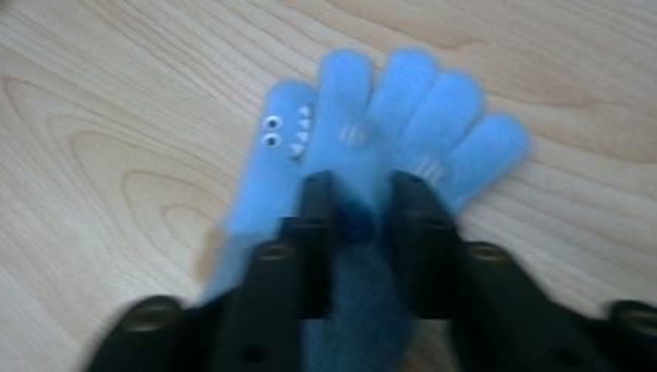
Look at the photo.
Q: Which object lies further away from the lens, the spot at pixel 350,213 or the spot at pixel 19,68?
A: spot at pixel 19,68
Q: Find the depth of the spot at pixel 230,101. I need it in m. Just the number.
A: 0.13
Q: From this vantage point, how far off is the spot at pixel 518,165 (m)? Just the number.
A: 0.12
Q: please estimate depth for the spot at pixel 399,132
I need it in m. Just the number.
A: 0.10
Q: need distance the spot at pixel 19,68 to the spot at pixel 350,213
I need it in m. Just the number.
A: 0.16
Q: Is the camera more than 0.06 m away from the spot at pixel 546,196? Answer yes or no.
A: yes
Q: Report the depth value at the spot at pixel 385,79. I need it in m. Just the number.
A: 0.11
